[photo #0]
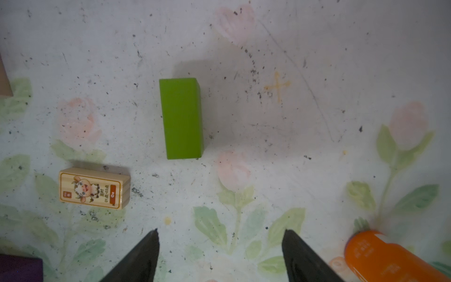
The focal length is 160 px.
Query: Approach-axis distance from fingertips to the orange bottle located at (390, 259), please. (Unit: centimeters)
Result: 2.4 centimeters
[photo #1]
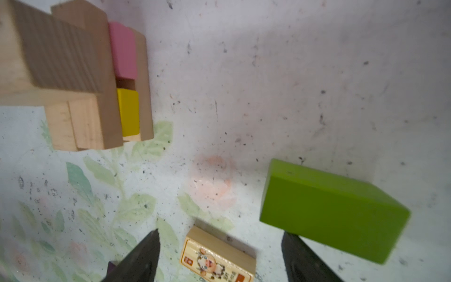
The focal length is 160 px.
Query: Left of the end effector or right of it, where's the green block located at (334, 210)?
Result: Right
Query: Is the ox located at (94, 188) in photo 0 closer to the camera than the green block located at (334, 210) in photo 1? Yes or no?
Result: No
